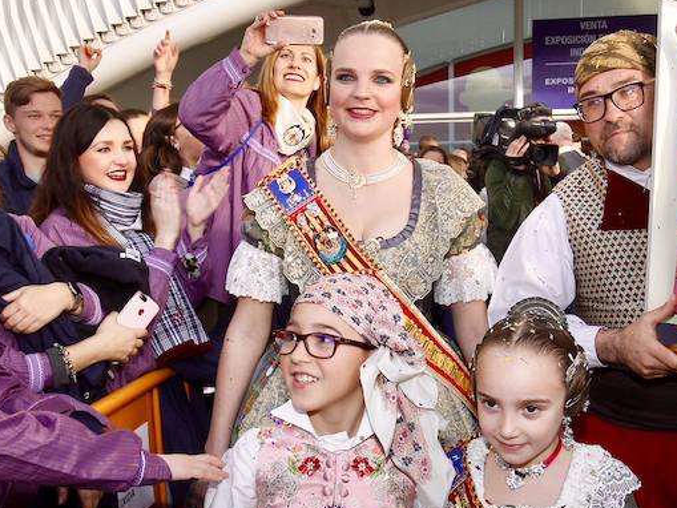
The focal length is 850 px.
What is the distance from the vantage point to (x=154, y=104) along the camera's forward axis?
13.8 ft

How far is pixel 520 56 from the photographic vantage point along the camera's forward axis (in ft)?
28.5

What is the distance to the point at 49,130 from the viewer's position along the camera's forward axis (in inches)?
143

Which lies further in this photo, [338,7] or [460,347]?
[338,7]

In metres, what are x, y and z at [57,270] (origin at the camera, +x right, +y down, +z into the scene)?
(-0.76, 0.05, 2.35)

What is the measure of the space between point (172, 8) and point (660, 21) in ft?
18.6

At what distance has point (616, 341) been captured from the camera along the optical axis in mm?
1825

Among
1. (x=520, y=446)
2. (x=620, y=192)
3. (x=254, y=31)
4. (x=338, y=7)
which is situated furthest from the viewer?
(x=338, y=7)

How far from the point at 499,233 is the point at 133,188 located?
1842 mm

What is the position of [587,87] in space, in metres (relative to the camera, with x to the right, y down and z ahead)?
(0.58, -0.39, 1.96)

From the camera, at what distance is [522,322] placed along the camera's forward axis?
5.17 ft

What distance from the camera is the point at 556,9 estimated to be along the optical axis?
334 inches

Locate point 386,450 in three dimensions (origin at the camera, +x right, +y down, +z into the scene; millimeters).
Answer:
(90, 369, 1582)

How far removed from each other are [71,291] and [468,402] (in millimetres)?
1066

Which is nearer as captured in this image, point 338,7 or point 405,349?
point 405,349

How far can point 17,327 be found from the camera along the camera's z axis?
212cm

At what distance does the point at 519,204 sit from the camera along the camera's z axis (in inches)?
164

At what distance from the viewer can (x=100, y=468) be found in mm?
1620

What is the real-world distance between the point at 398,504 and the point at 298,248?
648mm

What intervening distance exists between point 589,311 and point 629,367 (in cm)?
21

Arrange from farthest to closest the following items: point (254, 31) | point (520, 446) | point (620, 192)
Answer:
point (254, 31) → point (620, 192) → point (520, 446)

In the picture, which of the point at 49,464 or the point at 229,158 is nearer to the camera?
the point at 49,464

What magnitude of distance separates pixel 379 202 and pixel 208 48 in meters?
7.52
